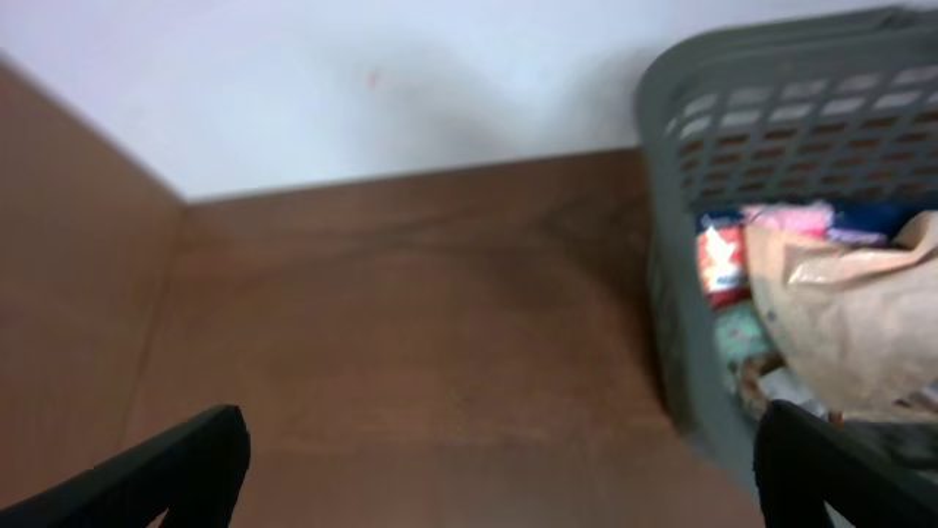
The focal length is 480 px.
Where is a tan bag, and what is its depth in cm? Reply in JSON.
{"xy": [844, 299], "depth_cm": 37.6}
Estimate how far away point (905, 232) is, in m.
0.39
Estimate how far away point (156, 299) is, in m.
0.64
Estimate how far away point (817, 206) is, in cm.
40.8
